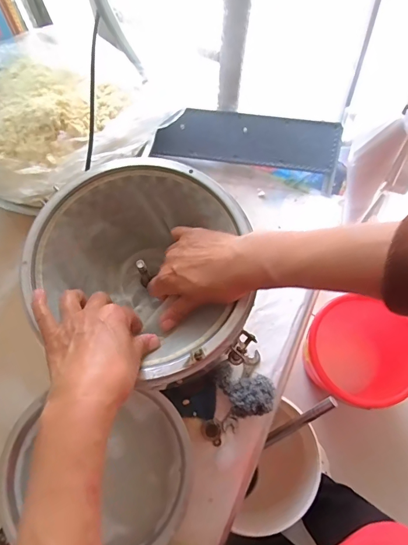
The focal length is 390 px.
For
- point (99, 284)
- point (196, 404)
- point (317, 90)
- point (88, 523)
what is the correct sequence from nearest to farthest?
point (88, 523)
point (99, 284)
point (196, 404)
point (317, 90)

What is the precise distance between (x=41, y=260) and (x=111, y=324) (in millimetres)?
126

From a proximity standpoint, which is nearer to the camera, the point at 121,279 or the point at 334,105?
the point at 121,279

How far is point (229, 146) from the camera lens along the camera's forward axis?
35.34 inches

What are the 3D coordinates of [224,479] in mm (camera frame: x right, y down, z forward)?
(38, 378, 720)

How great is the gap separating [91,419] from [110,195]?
0.828 ft

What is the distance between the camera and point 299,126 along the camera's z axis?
33.48 inches

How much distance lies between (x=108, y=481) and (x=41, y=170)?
554 millimetres

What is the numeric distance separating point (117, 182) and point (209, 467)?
547mm

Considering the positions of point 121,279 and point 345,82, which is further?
point 345,82

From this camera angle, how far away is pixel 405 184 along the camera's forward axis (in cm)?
75.5

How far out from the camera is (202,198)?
423 mm

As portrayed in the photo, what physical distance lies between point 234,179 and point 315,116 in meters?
0.223

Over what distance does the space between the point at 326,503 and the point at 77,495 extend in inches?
35.38

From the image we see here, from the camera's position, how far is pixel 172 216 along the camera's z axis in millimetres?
447

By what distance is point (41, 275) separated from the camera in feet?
1.307

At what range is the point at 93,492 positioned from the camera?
251 millimetres

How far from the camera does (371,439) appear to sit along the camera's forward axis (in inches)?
47.64

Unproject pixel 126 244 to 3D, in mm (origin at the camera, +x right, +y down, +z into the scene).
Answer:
(-92, -33, 465)

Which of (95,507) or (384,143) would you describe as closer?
(95,507)

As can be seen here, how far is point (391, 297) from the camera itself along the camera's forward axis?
0.272 metres

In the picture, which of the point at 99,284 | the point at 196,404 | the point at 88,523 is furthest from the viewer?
the point at 196,404

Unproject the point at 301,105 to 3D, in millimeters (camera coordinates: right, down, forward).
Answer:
(216, -370, 876)
